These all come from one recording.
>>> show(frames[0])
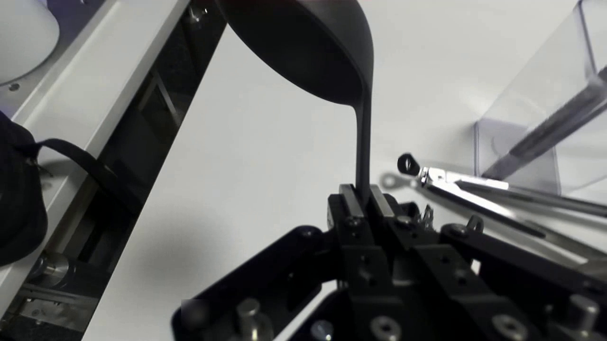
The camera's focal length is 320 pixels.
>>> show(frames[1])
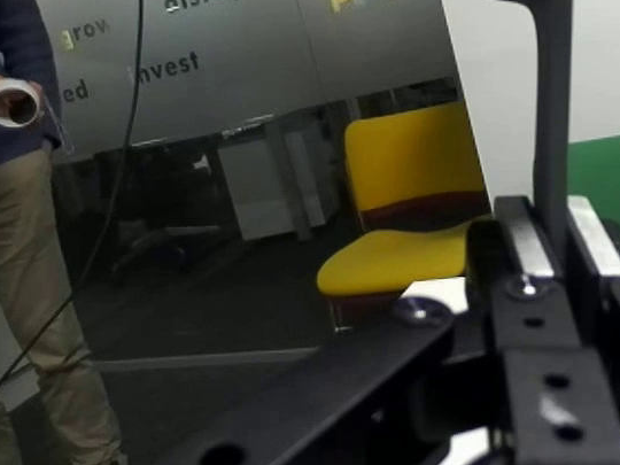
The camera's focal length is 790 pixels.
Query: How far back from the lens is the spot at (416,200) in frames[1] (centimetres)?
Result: roughly 233.6 centimeters
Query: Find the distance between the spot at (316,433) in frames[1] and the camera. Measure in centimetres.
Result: roughly 9.6 centimeters
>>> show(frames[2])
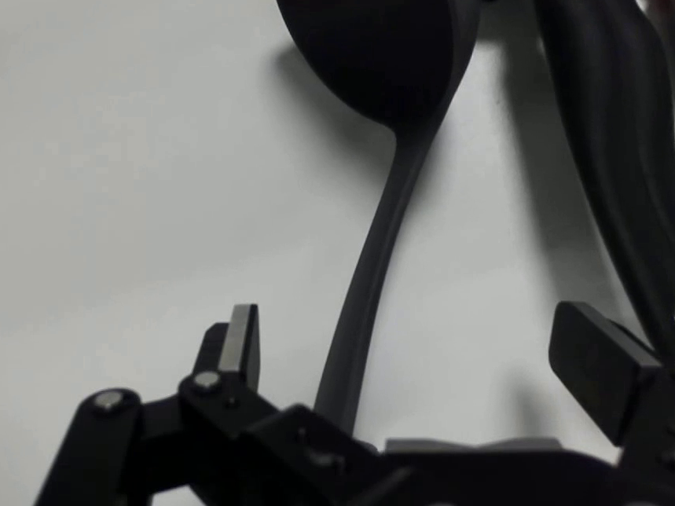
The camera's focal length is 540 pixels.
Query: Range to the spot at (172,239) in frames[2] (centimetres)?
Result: roughly 22.4 centimeters
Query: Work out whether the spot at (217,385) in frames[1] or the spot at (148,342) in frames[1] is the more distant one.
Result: the spot at (148,342) in frames[1]
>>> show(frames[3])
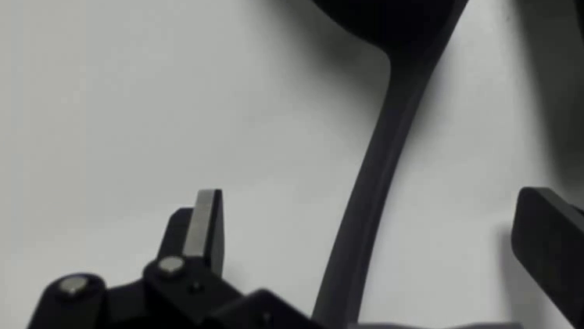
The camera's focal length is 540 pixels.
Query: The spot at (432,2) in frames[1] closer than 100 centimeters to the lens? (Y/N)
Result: N
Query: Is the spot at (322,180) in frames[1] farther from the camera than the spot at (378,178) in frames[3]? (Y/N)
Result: Y
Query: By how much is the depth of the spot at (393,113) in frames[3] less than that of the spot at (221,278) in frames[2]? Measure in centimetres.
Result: 5.5 centimeters
